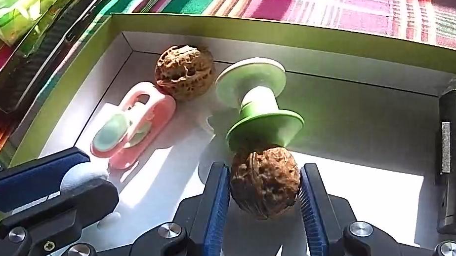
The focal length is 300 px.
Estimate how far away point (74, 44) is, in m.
0.225
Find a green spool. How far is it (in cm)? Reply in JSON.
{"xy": [258, 105], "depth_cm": 12.5}
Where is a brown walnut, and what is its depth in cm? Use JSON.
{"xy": [265, 182], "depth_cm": 10.8}
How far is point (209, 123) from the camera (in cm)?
15.5
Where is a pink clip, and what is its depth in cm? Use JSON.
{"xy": [132, 125], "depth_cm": 13.9}
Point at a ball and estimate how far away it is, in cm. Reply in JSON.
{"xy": [77, 175], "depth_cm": 11.0}
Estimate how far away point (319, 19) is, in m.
0.192
